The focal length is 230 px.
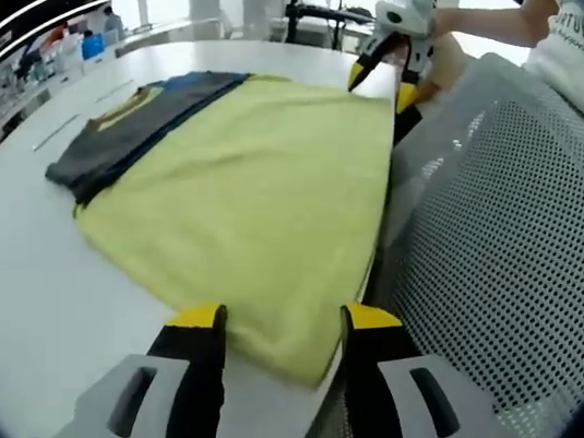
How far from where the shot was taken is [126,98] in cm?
31.1

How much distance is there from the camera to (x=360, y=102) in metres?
0.30

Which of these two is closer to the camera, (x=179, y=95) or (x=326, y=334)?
(x=326, y=334)

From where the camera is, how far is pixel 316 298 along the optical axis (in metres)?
0.13

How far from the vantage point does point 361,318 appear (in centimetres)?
9.8

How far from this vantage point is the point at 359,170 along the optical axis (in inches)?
8.07

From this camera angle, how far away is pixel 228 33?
99.11 inches

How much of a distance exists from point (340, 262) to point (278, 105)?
0.22 metres

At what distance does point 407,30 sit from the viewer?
0.21 metres

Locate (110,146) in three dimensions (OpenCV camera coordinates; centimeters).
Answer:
(-21.5, -8.4, 20.3)

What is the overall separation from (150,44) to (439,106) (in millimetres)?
3104

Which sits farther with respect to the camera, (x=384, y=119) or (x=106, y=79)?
(x=106, y=79)

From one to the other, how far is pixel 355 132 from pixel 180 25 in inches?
127.97

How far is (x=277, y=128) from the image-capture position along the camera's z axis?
0.785 feet

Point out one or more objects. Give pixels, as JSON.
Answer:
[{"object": "white round table", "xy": [21, 269]}]

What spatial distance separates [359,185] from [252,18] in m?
4.24

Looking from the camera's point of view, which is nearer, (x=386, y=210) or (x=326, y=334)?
(x=326, y=334)

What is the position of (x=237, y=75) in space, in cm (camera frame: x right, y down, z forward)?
(-9.1, -24.2, 33.2)
